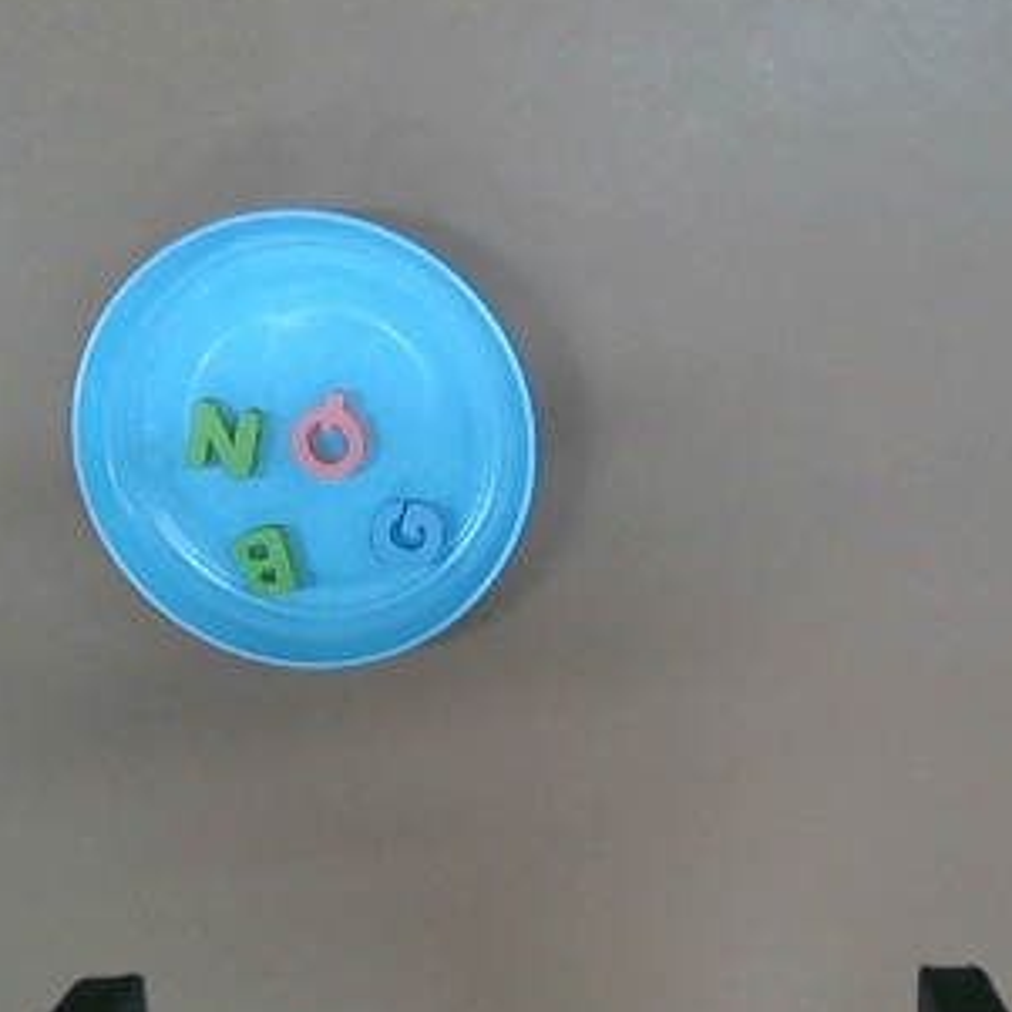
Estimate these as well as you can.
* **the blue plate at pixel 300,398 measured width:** 0.196 m.
